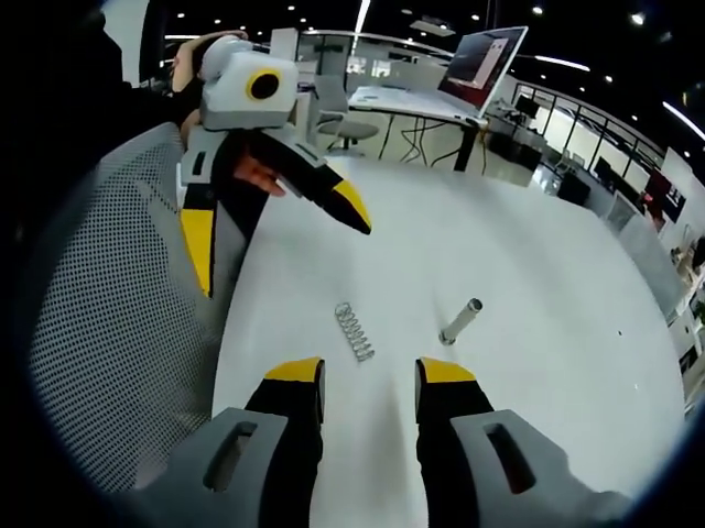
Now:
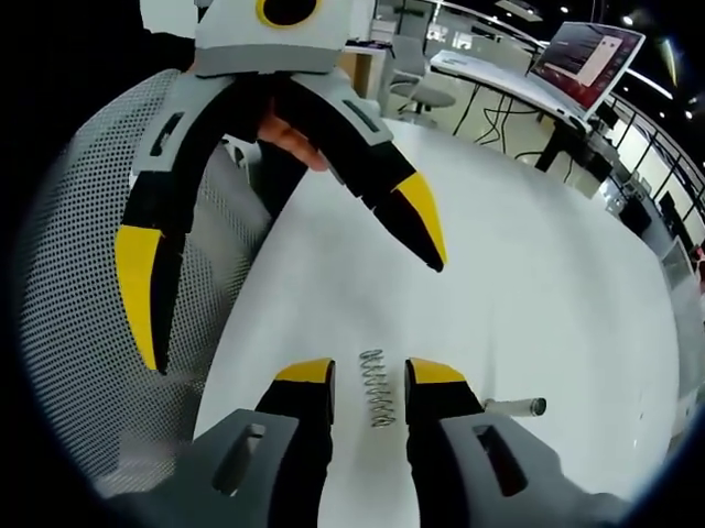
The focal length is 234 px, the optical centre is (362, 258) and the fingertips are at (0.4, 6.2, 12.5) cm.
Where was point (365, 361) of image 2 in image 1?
[340, 317]
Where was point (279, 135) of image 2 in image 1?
[250, 173]
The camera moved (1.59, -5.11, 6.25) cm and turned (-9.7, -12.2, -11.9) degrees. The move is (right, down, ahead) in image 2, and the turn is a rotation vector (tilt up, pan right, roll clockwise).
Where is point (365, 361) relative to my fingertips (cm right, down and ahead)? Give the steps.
In image 1: (340, 317)
Lens distortion: small
Corrected for the turn = (340, 317) rotated by (9.7, 12.2, 11.9) degrees = (382, 276)
Disparity in y = 276 - 361 = -85 px
Pixels from centre = 276 - 258 = 18 px
Depth = (focal length * move down - pixels from centre * move ahead) / disparity = (234 * (-5.11) - 18 * 6.25) / (-85) = (-1195.74 - 112.5) / (-85) = -1308.24 / (-85) = 15.4 cm
Right of the camera ≈ 0.2 cm
Down from the camera ≈ 7.2 cm
Offset = (right, down, depth) - fingertips = (0.2, 7.2, 15.4) - (0.4, 6.2, 12.5) = (-0.2, 1.0, 2.9) cm
If I closed now, would that point be between the fingertips? no
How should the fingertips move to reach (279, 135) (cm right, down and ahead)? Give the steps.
In image 1: (250, 173)
Lens distortion: too large to triangulate
Estimated depth ≈ 15.0 cm
Right of the camera ≈ -6.2 cm
Down from the camera ≈ -9.2 cm
Offset = (right, down, depth) - fingertips = (-6.2, -9.2, 15.0) - (0.4, 6.2, 12.5) = (-6.6, -15.4, 2.5) cm
If I closed now, would that point be between the fingertips? no
